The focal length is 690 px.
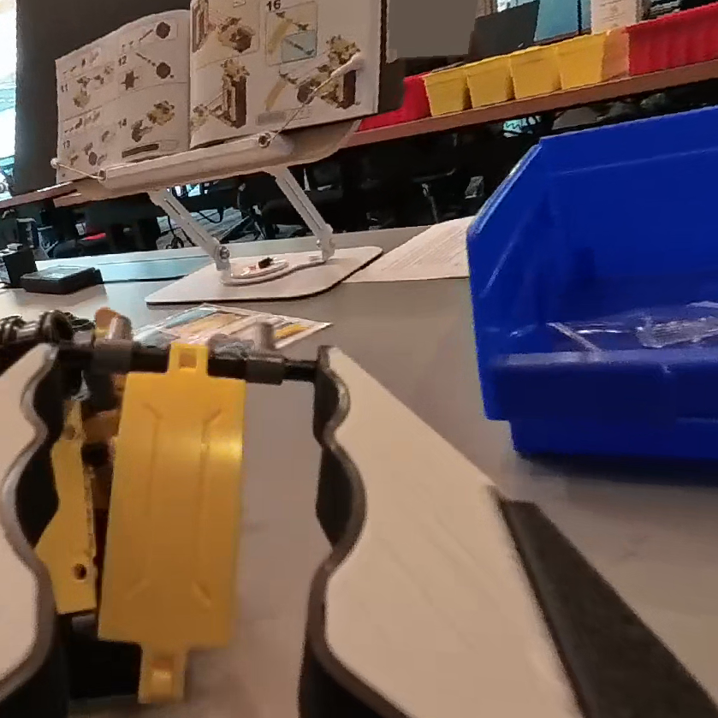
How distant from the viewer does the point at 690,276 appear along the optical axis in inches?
20.69

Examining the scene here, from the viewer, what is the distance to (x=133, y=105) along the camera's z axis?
64.6cm

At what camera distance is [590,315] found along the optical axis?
1.587 ft

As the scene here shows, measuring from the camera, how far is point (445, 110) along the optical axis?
1966mm

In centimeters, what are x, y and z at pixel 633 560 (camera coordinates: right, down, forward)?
(8.8, 7.0, 25.8)

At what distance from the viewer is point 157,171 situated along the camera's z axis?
0.629 meters

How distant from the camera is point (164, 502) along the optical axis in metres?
0.118

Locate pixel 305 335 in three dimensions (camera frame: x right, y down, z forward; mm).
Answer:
(-48, -15, 537)

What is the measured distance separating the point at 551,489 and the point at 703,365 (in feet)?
0.229

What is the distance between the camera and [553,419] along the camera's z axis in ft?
0.992

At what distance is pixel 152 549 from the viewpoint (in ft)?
0.376

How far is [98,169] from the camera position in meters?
0.670

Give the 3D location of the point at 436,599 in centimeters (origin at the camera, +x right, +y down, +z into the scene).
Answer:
(0.8, 2.8, 8.1)
